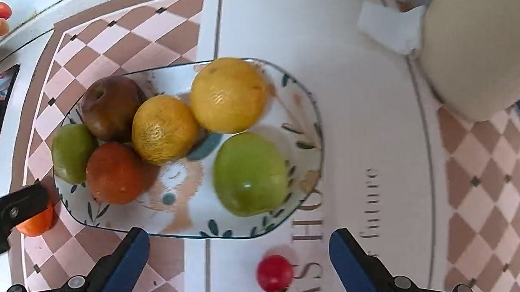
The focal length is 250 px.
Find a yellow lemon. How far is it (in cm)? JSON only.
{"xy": [230, 91], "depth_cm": 17.0}
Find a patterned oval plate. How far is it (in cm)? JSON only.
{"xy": [181, 206], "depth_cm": 21.3}
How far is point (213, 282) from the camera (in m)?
0.21
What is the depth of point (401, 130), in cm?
21.0
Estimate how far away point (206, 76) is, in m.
0.17
